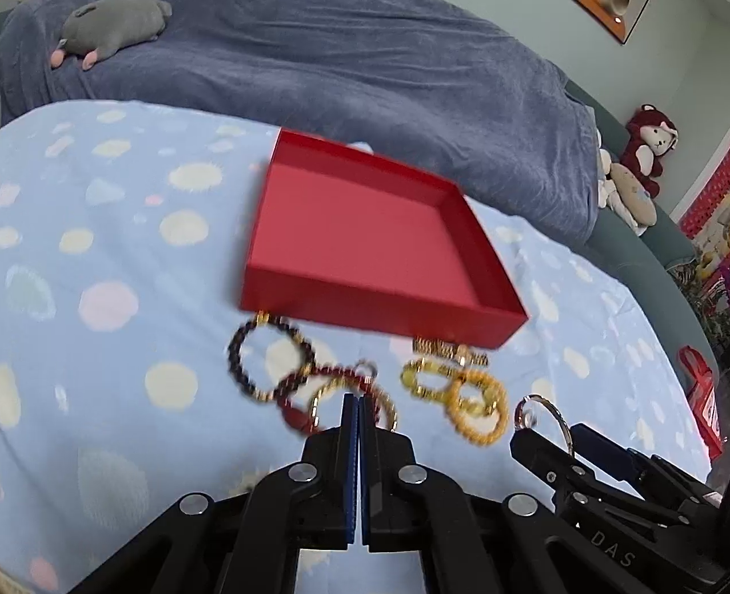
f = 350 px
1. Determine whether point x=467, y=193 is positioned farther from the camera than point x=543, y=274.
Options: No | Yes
Yes
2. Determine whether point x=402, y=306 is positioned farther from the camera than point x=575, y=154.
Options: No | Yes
No
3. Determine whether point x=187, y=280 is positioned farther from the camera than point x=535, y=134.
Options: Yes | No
No
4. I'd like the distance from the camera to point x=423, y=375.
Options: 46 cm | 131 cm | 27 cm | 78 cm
27 cm
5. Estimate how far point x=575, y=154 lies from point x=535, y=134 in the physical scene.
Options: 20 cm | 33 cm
20 cm
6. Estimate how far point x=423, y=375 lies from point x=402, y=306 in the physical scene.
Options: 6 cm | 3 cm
6 cm
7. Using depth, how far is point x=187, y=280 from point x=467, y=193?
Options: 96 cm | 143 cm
96 cm
